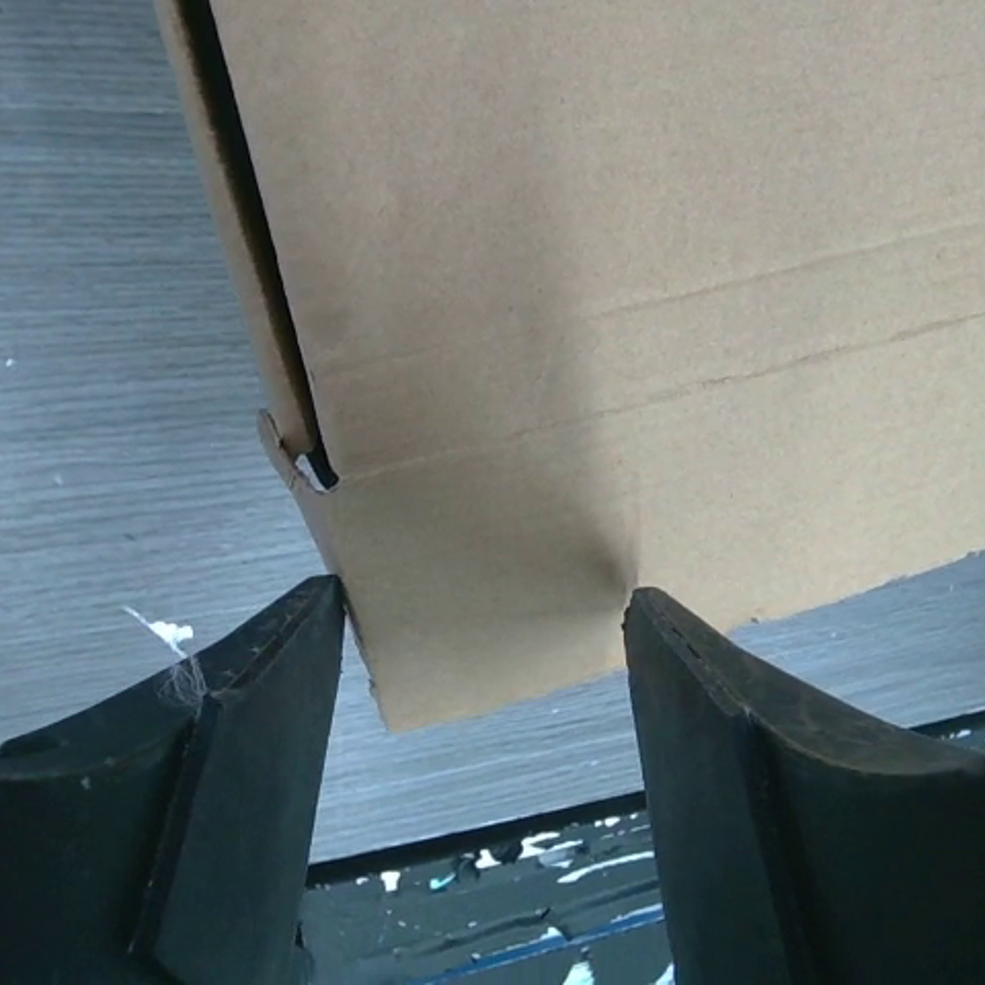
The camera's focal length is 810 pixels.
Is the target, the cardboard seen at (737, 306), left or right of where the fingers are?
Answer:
right
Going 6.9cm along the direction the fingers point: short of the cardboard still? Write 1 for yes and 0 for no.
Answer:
0
